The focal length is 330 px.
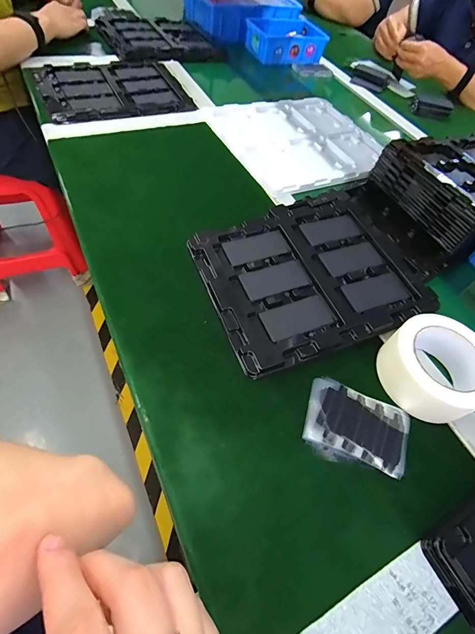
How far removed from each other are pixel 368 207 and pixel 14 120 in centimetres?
88.5

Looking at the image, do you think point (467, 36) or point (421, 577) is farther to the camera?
point (467, 36)

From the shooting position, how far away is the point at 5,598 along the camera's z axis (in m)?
0.13

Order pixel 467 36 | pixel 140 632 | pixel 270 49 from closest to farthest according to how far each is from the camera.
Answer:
pixel 140 632 → pixel 270 49 → pixel 467 36

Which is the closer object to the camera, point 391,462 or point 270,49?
point 391,462

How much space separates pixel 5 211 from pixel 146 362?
1388 mm

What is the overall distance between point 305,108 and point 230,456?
2.627 ft

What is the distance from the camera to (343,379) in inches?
15.25

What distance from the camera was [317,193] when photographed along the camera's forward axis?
587 mm

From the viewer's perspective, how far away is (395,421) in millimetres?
361

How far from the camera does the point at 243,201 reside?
0.53 meters

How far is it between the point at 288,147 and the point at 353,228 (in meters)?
0.27

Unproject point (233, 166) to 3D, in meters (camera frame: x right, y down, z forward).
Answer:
(-0.007, -0.271, 0.601)

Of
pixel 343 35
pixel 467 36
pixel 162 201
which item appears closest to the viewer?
pixel 162 201

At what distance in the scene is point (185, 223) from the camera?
0.49 m

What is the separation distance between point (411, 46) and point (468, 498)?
3.630ft

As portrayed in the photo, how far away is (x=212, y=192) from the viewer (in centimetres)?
54.4

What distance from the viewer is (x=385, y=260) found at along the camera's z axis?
1.579 feet

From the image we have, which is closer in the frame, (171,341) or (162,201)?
(171,341)

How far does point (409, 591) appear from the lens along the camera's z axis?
284mm

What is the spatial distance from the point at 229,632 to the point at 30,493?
207 millimetres

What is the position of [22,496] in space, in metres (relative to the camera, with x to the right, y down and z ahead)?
(-0.092, 0.077, 0.143)

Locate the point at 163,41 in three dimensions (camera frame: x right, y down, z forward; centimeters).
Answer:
(-19.2, -71.2, 86.2)
